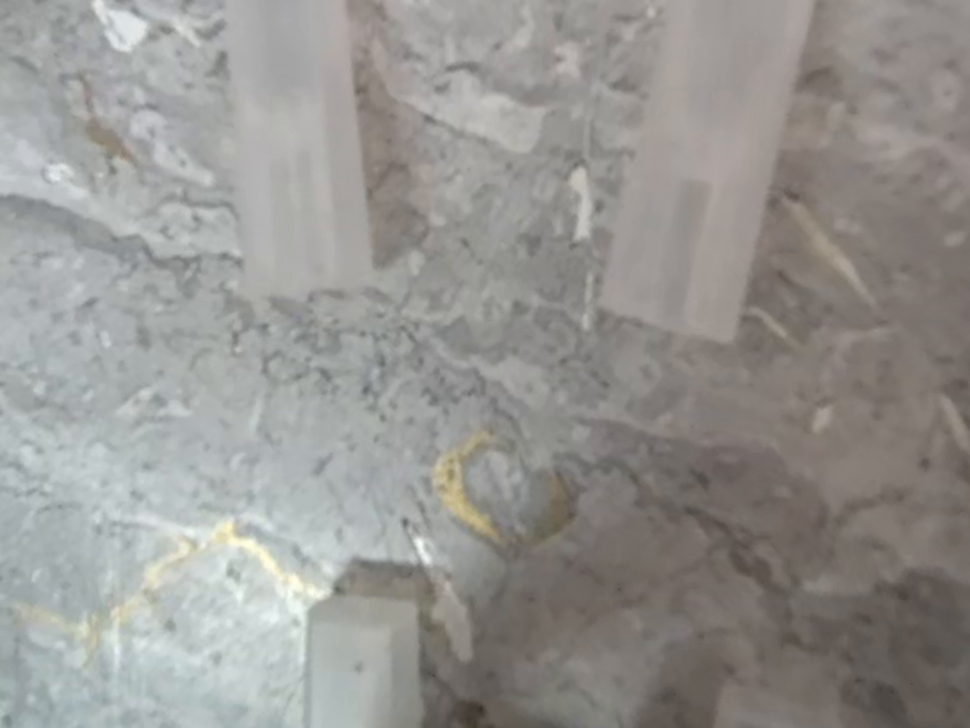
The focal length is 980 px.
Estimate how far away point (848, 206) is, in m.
0.092
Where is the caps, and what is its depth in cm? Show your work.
Pixel: (731, 82)
Edge pixels: (654, 66), (792, 97)
Span in the image = √((792 - 654)² + (97 - 66)²) = 141 px
Actual span ≈ 1.3 cm
Depth = focal length × actual span / span in the image = 980 × 1.3 / 141 = 9.0 cm
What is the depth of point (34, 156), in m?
0.116
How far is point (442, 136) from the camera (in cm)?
10.2
